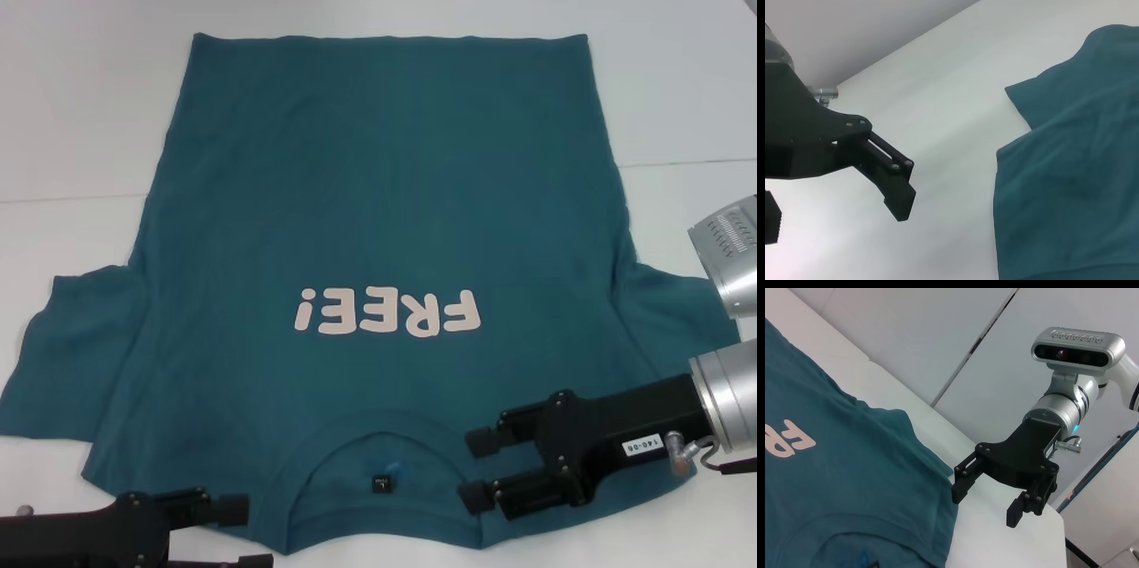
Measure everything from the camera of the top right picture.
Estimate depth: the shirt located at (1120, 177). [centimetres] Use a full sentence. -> In camera coordinates, the shirt located at (1120, 177) has a depth of 39.2 centimetres.
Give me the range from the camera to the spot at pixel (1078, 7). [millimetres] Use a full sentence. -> In camera coordinates, the spot at pixel (1078, 7) has a depth of 641 millimetres.
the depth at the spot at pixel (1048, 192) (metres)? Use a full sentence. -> The camera sees the spot at pixel (1048, 192) at a depth of 0.412 metres.
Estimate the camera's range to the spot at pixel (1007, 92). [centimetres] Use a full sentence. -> In camera coordinates, the spot at pixel (1007, 92) has a depth of 55.9 centimetres.
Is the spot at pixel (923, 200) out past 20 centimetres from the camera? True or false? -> True
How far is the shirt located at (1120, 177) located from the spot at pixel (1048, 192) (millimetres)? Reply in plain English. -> Straight-line distance, the shirt located at (1120, 177) to the spot at pixel (1048, 192): 51 millimetres.
